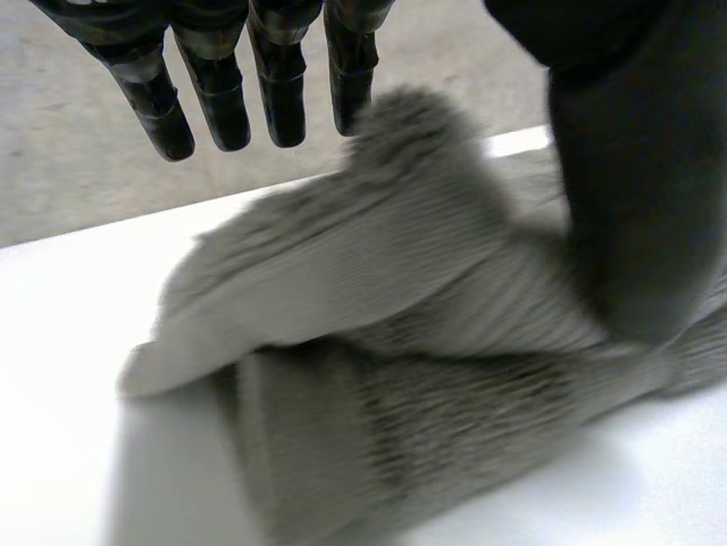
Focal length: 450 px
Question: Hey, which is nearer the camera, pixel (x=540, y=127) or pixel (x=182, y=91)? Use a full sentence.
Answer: Between pixel (x=540, y=127) and pixel (x=182, y=91), the one that comes first in depth is pixel (x=182, y=91).

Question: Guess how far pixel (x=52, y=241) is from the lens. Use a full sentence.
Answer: The camera sees pixel (x=52, y=241) at a depth of 0.499 meters.

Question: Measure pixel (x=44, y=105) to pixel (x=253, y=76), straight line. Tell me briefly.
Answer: Straight-line distance, pixel (x=44, y=105) to pixel (x=253, y=76): 0.248 meters.

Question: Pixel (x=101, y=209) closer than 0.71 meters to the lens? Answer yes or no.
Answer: yes

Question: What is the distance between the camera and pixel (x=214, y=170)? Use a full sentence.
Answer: Along the camera's viewing axis, pixel (x=214, y=170) is 0.611 meters out.

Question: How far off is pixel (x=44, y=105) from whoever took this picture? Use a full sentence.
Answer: In camera coordinates, pixel (x=44, y=105) has a depth of 0.507 meters.

